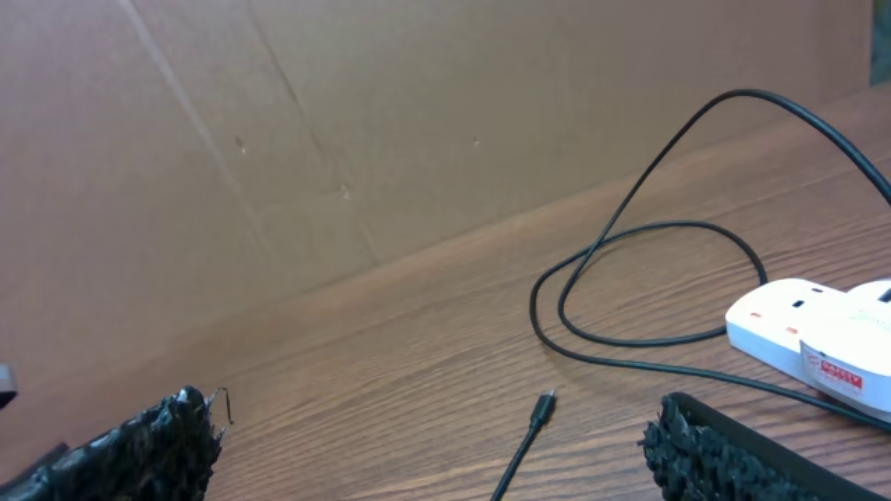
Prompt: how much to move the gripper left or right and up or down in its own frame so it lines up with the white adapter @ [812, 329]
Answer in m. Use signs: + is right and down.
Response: (0.205, 0.072)

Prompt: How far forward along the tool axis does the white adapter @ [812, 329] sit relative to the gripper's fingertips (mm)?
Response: 136

